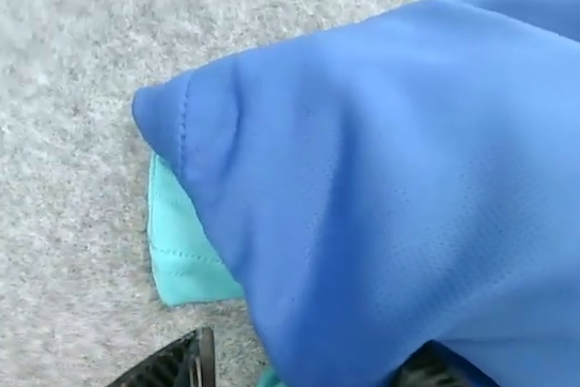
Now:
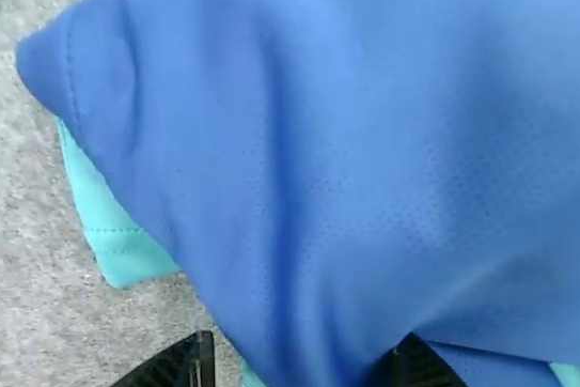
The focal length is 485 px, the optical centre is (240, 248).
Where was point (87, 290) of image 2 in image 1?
[134, 307]
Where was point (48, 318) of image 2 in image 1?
[94, 327]
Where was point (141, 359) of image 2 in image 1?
hidden
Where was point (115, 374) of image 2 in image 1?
out of view
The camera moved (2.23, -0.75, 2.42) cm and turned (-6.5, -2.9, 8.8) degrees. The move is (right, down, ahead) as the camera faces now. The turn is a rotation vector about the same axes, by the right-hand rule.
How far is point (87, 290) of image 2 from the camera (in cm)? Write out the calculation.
Same point in image 1: (134, 307)
Lens distortion: small
Without the rotation = (134, 307) rotated by (6.5, 2.9, -8.8) degrees = (166, 265)
Disparity in x = 166 - 87 = 79 px
Pixels from centre = 166 - 240 = -74 px
Depth = (focal length * move right - pixels from centre * move ahead) / disparity = (485 * 2.23 - (-74) * 2.42) / 79 = (1081.55 - (-179.08)) / 79 = 1260.63 / 79 = 16.0 cm
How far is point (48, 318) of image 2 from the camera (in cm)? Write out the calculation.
Same point in image 1: (94, 327)
Lens distortion: small
Without the rotation = (94, 327) rotated by (6.5, 2.9, -8.8) degrees = (131, 290)
Disparity in x = 131 - 48 = 83 px
Pixels from centre = 131 - 240 = -109 px
Depth = (focal length * move right - pixels from centre * move ahead) / disparity = (485 * 2.23 - (-109) * 2.42) / 83 = (1081.55 - (-263.78)) / 83 = 1345.33 / 83 = 16.2 cm
